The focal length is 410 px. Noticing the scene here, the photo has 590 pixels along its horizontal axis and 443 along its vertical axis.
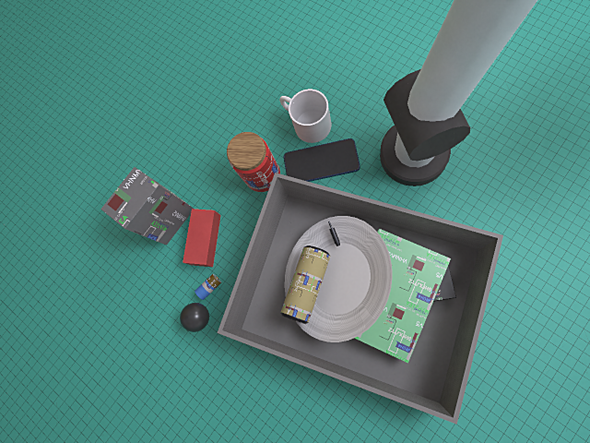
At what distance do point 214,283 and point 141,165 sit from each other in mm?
337

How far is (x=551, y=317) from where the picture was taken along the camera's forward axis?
28.84 inches

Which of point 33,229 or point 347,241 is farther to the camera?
point 33,229

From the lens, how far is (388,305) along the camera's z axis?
28.55 inches

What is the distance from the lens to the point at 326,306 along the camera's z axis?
75.1 cm

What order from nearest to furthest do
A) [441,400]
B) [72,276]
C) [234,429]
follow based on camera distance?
[441,400] < [234,429] < [72,276]

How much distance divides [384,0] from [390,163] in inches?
16.24

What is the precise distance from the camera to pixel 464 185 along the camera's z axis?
31.96 inches

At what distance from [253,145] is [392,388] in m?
0.49

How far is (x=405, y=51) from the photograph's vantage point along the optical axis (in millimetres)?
901

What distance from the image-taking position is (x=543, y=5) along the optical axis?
874 mm

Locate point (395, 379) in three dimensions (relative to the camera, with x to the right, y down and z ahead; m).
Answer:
(0.182, 0.288, 0.746)

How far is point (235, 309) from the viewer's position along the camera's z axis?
73.8 cm

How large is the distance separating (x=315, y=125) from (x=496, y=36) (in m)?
0.40

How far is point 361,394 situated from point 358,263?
24.3cm

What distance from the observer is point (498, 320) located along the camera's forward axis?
0.74 metres

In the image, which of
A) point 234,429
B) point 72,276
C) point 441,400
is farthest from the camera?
point 72,276

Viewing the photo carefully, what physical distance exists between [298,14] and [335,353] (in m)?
0.76

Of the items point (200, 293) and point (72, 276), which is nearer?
point (200, 293)

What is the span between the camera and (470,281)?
2.511 feet

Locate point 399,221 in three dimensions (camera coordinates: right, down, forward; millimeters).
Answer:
(194, -1, 762)

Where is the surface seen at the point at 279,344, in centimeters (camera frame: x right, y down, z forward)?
(-2.9, 23.2, 77.4)

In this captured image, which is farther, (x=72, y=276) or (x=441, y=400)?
(x=72, y=276)
